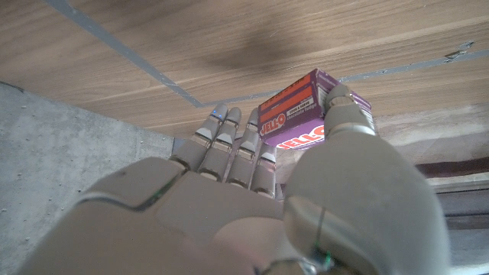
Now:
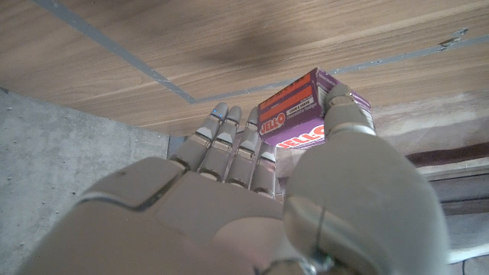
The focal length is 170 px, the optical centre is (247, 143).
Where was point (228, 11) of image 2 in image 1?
[236, 20]
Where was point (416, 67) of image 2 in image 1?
[422, 78]
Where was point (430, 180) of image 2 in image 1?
[437, 192]
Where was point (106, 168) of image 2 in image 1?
[112, 167]
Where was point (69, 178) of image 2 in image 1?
[75, 176]
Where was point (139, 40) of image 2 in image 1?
[150, 45]
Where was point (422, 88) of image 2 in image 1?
[428, 99]
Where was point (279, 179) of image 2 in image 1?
[279, 184]
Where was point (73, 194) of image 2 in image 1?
[79, 192]
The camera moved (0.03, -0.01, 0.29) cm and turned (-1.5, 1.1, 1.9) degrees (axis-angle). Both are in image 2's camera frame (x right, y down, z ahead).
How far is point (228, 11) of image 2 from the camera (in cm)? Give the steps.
Same point in image 1: (236, 20)
Lens distortion: small, but non-square pixels can throw off triangulation
Estimated depth ≈ 16.4 cm
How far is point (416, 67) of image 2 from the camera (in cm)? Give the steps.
Same point in image 1: (422, 78)
Lens distortion: small, but non-square pixels can throw off triangulation
Estimated depth ≈ 30.3 cm
